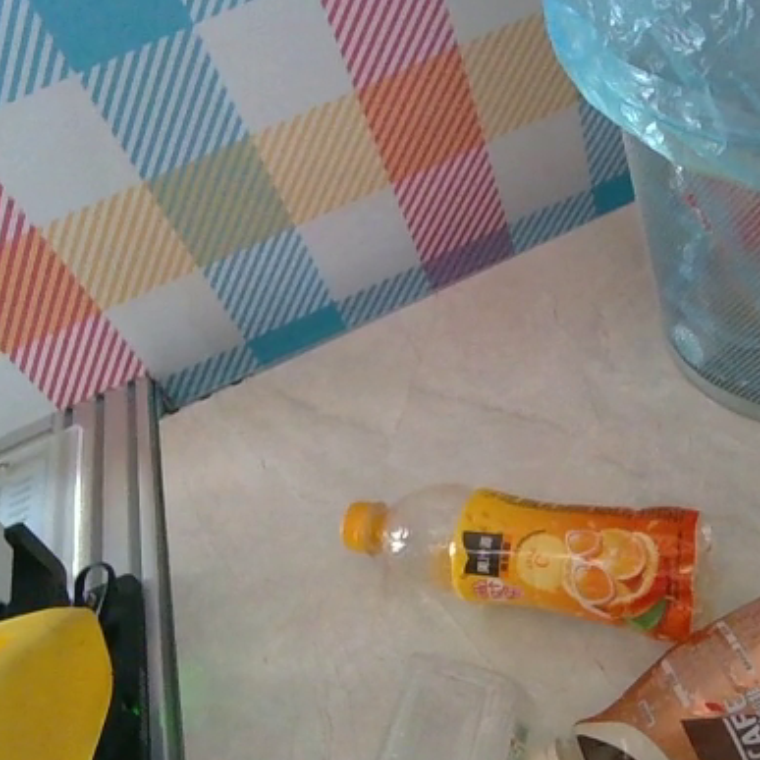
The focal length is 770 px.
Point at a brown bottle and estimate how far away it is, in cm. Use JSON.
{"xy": [729, 698], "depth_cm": 32.1}
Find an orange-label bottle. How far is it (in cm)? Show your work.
Pixel: (607, 564)
Endpoints: (450, 553), (694, 575)
Span in the image = √((694 - 450)² + (575 - 553)²) = 245 px
Physical span ≈ 12.2 cm
Depth = focal length · physical span / span in the image = 770 · 12.2 / 245 = 38.3 cm
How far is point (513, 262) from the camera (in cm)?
65.1
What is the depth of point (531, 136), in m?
0.668
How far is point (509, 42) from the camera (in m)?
0.608
